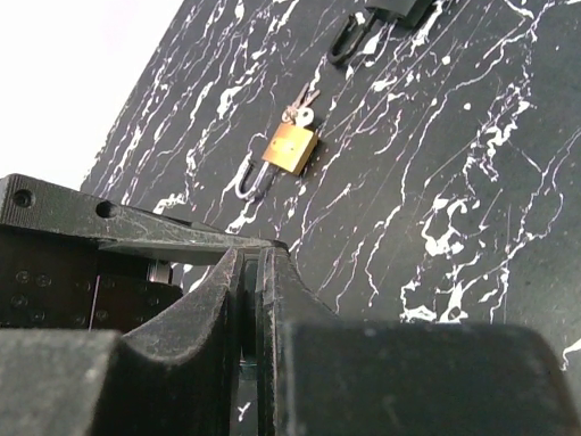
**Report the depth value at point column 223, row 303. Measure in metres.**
0.093

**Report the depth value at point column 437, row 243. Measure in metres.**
0.297

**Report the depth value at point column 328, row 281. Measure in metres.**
0.342

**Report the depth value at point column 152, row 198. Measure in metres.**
0.543

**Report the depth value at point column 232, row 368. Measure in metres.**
0.101

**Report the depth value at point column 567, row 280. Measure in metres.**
0.244

